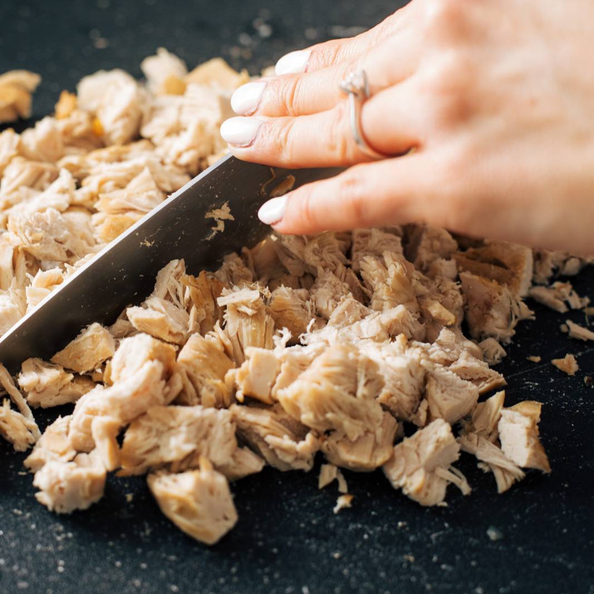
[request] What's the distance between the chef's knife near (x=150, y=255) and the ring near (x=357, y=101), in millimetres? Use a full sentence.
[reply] The chef's knife near (x=150, y=255) and the ring near (x=357, y=101) are 79 millimeters apart.
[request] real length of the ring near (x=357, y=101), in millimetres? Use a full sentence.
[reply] Taking its longest dimension, the ring near (x=357, y=101) measures about 24 millimeters.
